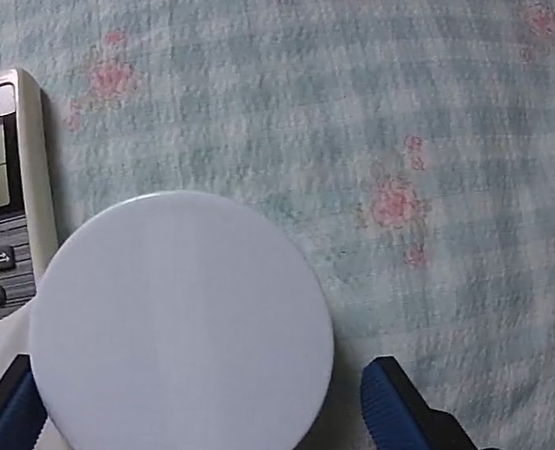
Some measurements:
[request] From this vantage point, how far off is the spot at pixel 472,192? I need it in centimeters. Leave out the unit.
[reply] 14.6
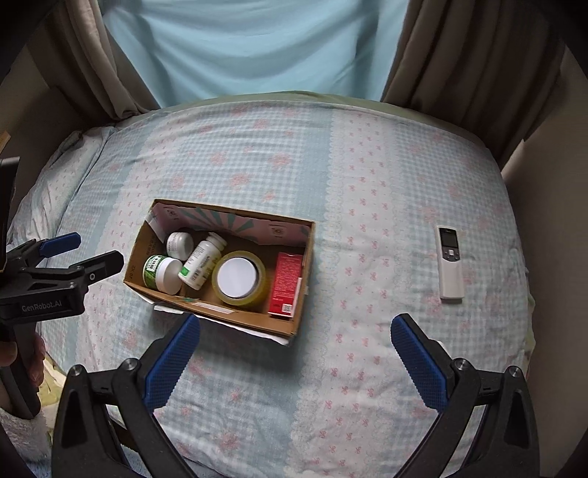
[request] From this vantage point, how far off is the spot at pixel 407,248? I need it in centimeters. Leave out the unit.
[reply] 40.3
